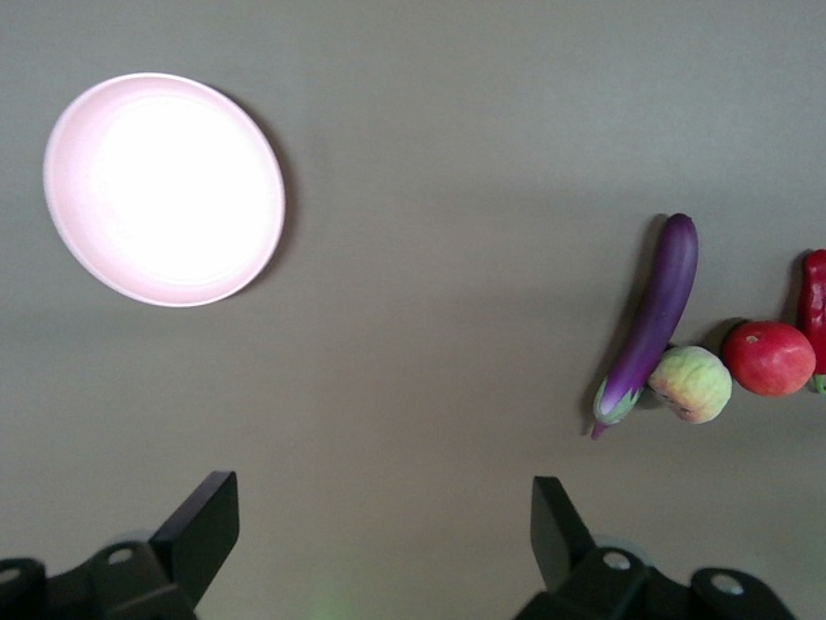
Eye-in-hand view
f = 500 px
The real width of the plate is roughly 8 inches.
Ranking the red chili pepper and the plate by depth, the farther comes out as the red chili pepper.
